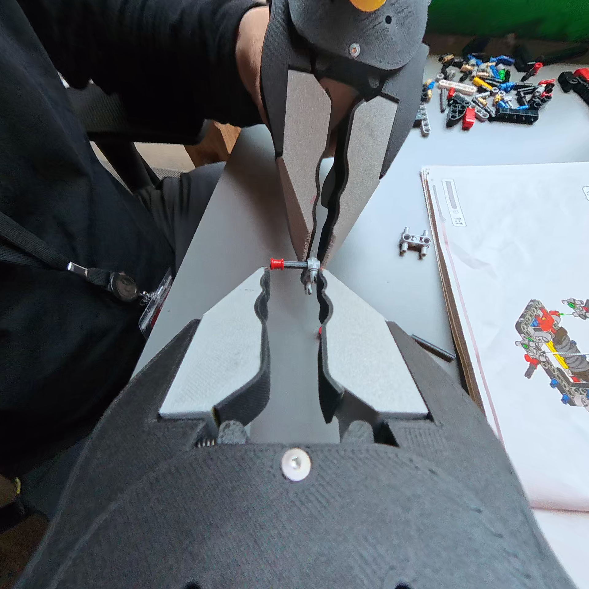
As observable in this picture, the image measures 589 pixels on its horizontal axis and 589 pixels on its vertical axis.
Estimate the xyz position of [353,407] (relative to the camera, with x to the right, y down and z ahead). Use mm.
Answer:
(16, 30, 67)

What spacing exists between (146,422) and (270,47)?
16.7 centimetres

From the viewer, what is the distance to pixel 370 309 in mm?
101

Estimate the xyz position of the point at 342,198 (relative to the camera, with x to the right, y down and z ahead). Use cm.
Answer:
(2.8, -5.7, 14.5)

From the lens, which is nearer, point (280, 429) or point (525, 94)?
point (280, 429)

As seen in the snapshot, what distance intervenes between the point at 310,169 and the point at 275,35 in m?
0.06

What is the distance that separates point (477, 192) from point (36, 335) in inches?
15.69

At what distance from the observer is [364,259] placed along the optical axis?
0.706 ft

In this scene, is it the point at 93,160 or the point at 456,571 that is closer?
the point at 456,571

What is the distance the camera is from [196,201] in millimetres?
374

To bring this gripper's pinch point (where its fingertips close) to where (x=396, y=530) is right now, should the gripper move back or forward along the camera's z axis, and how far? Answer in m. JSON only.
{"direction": "back", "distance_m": 0.111}

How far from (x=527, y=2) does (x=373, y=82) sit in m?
0.33

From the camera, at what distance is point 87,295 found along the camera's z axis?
8.93 inches

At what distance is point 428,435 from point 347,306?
0.176 feet

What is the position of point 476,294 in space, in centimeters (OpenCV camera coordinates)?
(14.0, 0.0, 18.9)

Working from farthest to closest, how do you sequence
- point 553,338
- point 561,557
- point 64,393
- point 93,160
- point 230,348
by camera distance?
point 93,160, point 64,393, point 553,338, point 561,557, point 230,348

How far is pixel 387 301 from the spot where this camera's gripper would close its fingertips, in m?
0.09

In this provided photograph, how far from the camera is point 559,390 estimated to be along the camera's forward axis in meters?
0.16

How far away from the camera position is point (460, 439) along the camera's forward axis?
0.190ft

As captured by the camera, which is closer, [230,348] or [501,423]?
[230,348]

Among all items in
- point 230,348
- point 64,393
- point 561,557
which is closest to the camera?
point 230,348

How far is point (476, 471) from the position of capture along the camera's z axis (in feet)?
0.17

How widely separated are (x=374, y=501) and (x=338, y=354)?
0.130 feet

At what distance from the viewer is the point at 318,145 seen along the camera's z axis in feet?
0.45

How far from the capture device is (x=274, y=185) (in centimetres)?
25.2

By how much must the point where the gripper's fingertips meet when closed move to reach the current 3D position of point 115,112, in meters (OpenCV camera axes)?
(-0.228, -0.218, 0.163)

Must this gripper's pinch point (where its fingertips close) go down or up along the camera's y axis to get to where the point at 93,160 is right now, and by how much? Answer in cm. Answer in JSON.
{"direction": "up", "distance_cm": 12.3}
